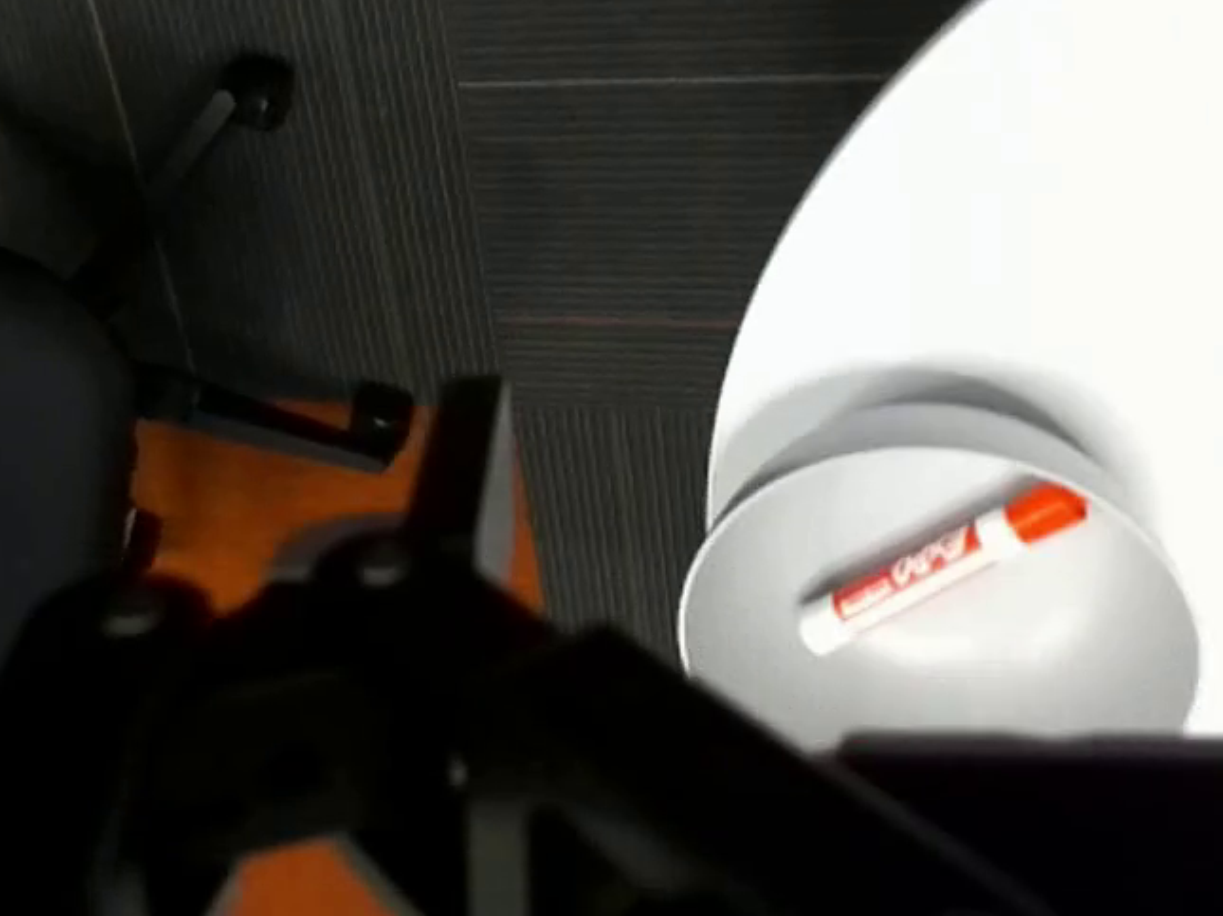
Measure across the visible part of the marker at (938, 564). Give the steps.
Actual size ≈ 11.3 cm
Edges: (802, 635), (1075, 493)
Size in pixels = √((1075 − 802)² + (635 − 493)²) = 308 px
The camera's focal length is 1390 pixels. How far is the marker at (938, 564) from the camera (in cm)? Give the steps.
Distance = focal length × actual size / size in pixels = 1390 × 11.3 / 308 = 51.0 cm
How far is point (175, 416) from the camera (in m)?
1.362
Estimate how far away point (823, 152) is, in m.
1.251
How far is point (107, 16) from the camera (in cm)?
132.0
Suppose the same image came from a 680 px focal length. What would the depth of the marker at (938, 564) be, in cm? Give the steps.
Distance = focal length × actual size / size in pixels = 680 × 11.3 / 308 = 24.9 cm
